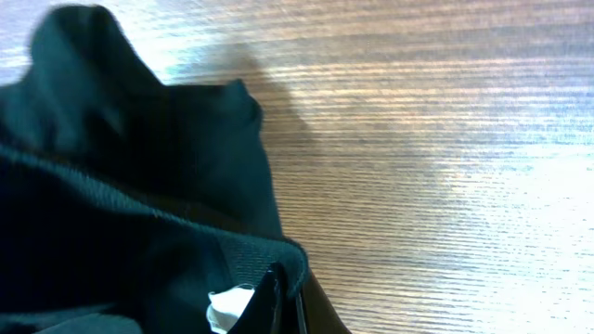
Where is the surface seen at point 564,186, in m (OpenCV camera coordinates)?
(0.121, 0.009, 0.133)

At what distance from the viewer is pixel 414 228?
0.484 ft

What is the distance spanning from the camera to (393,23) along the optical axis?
140 millimetres

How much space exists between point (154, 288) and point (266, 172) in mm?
76

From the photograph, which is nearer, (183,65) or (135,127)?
(135,127)

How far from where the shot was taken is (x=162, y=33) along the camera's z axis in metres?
0.163

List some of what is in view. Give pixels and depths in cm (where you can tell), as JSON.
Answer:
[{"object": "white label", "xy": [227, 311], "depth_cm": 14.1}, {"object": "black hem", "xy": [260, 255]}]

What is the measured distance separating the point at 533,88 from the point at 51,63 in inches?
8.24

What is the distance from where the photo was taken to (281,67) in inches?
6.00

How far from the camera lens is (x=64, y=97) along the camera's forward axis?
0.129 meters

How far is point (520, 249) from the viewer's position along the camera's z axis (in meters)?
0.139

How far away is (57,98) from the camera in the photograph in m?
0.130

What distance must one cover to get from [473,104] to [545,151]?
3.7 centimetres

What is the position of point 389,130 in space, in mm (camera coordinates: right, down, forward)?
(46, -17, 145)

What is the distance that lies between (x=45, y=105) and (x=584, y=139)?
0.778 feet

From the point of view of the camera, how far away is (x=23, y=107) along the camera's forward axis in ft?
0.443

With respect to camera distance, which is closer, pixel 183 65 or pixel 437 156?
pixel 437 156
